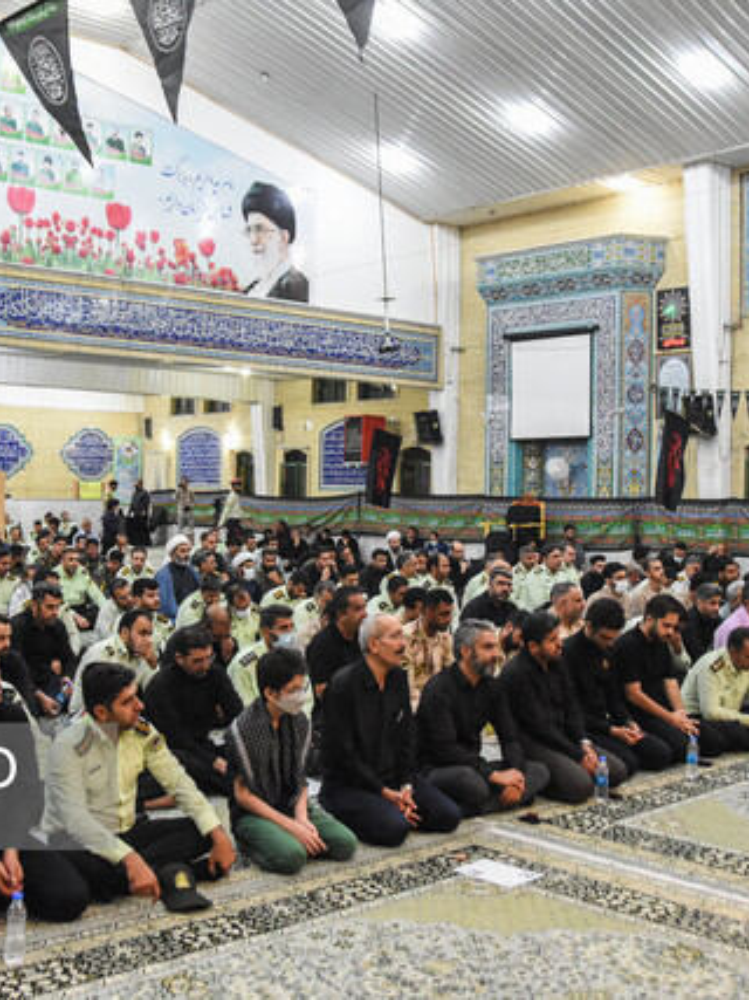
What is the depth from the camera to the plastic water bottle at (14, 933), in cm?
270.7
